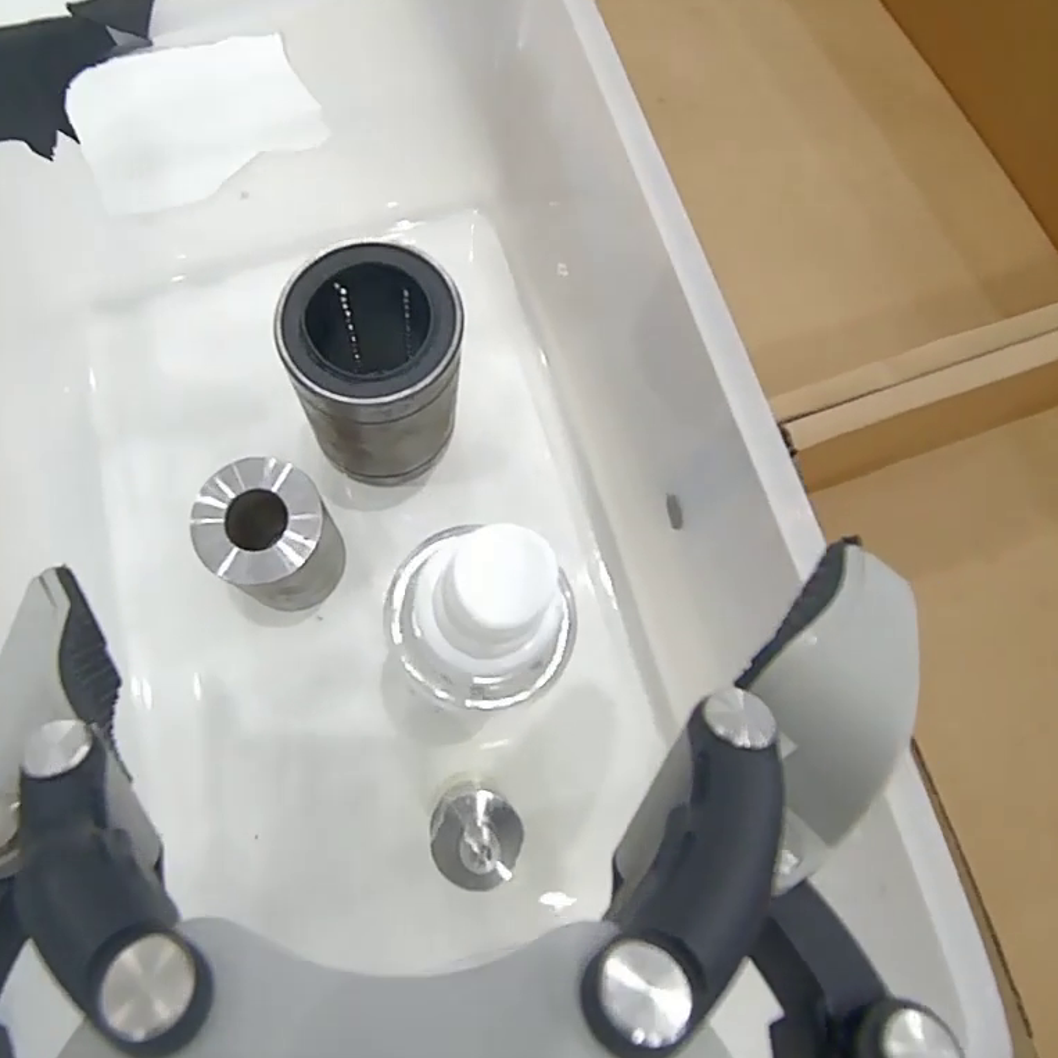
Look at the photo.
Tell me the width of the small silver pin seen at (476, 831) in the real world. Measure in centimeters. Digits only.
2.5
